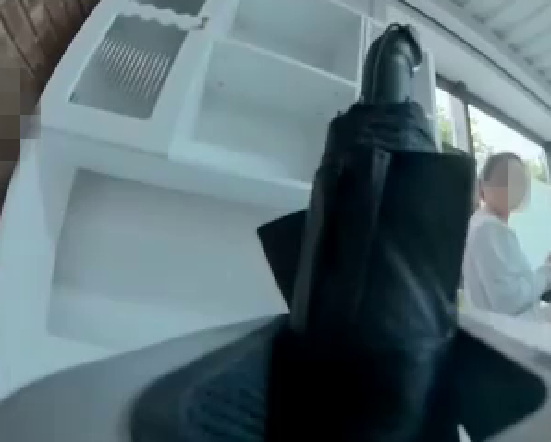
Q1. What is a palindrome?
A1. A palindrome is a word or phrase that reads the same forwards and backwards.

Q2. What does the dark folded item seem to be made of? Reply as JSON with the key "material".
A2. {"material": "fabric"}

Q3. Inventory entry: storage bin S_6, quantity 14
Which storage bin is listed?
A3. The storage bin listed is S_6.

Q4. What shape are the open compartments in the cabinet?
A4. Roughly rectangular

Q5. How far back from the lens is pixel [477, 148]? Tell me briefly.
A5. 1654 mm.

Q6. Which object lies further away from the lens, pixel [304, 50] or the umbrella near [383, 317]? Tell me briefly.
A6. Pixel [304, 50].

Q7. What is the range offset of pixel [487, 259] behind pixel [396, 289]? Tell me briefly.
A7. Around 588 mm deeper.

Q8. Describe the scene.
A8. A folded black umbrella stands upright close to the camera, in front of a white cabinet with open shelves. On the right, a person in a light top is near a window with greenery outside.

